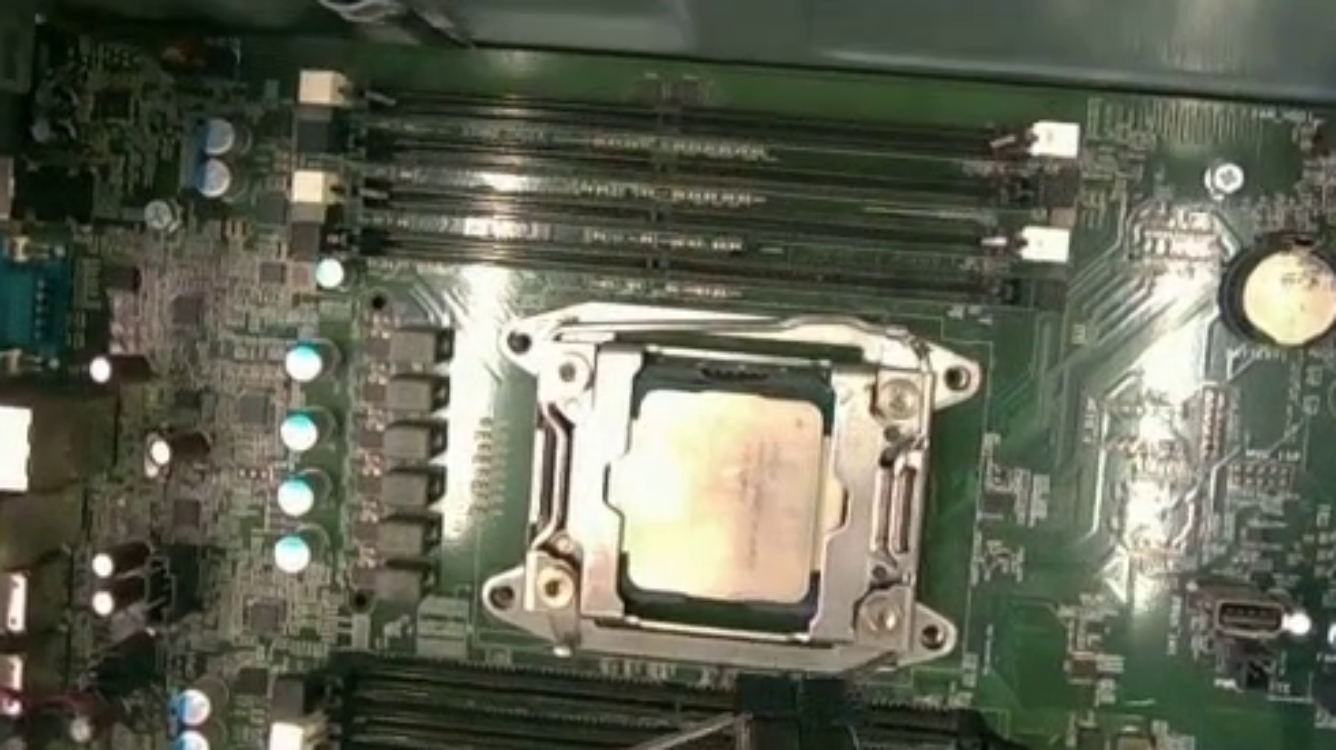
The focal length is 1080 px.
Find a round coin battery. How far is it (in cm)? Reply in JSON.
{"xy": [1280, 293], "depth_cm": 22.4}
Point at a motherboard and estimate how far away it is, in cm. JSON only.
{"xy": [1146, 435], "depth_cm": 23.2}
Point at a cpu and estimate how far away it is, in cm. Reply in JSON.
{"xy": [721, 503], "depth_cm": 22.8}
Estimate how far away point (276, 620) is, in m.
0.241
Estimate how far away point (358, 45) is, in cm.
23.7
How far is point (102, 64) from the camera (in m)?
0.240
